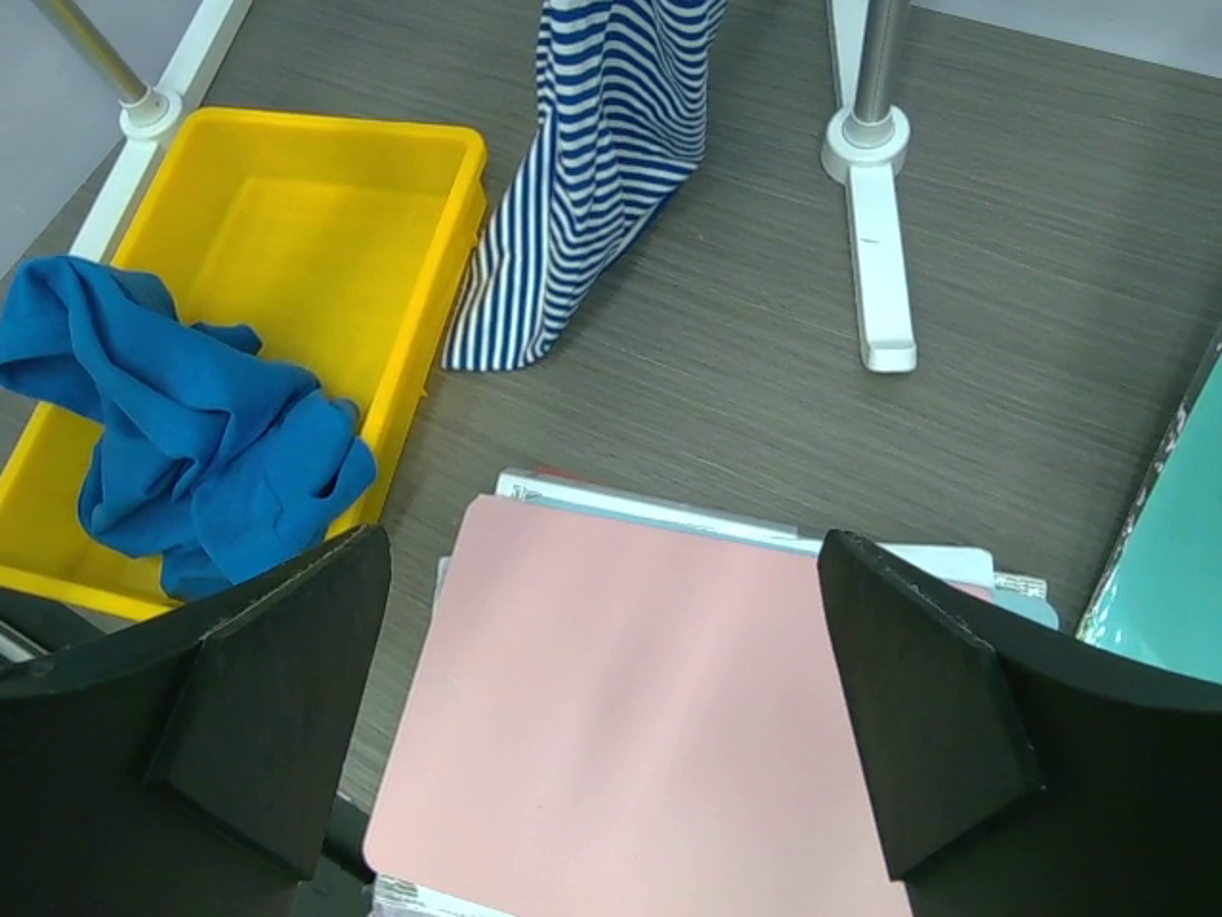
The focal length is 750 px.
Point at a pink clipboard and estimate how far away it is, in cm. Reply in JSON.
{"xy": [625, 736], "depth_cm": 40.9}
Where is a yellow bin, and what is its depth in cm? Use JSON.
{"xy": [316, 230], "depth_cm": 58.9}
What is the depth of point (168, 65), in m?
0.652
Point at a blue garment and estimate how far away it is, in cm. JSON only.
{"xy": [226, 467], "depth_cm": 45.9}
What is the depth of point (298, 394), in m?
0.494
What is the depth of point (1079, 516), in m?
0.440
